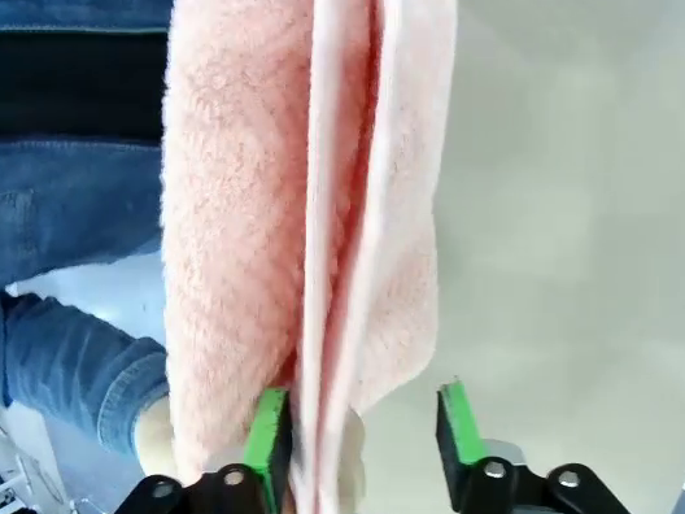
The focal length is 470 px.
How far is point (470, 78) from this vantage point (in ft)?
1.613

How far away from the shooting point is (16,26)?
304 millimetres

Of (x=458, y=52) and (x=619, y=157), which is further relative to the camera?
(x=458, y=52)

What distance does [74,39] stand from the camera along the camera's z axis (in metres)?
0.354

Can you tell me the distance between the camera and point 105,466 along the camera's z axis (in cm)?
263.8

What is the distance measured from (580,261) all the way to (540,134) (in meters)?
0.146

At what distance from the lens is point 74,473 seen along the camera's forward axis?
114.38 inches

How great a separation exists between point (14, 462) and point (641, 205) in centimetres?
513.1

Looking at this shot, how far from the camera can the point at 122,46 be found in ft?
1.297

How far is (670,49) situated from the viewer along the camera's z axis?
0.385 meters

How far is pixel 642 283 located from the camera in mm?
443

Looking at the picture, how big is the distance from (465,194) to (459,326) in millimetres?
157

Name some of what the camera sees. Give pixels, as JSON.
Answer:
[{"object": "towel", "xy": [304, 199]}]

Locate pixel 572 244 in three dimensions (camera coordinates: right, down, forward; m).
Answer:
(0.251, -0.016, 0.473)

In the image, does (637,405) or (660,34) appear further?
(637,405)

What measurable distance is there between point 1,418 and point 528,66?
4.958 meters

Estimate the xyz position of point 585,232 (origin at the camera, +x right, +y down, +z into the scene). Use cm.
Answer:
(26.4, -2.9, 46.5)
